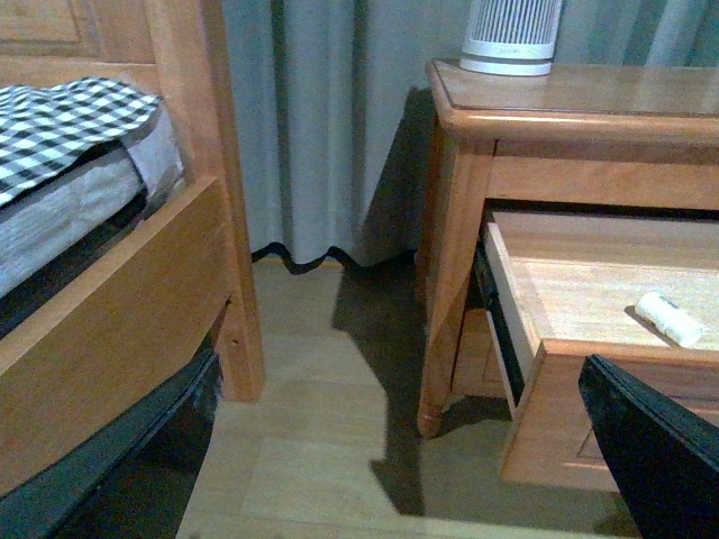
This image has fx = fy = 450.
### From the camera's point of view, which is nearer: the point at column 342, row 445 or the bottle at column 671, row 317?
bottle at column 671, row 317

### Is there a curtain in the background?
Yes, a curtain hangs in the background.

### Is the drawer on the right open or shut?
Open

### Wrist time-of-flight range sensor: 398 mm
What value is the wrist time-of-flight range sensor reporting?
The wrist time-of-flight range sensor reports 398 mm.

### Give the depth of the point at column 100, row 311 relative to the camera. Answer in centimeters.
33.0

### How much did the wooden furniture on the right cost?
Can't tell from the photo

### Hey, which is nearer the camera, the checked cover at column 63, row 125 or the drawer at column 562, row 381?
drawer

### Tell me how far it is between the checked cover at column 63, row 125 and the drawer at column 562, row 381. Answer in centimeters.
42.3

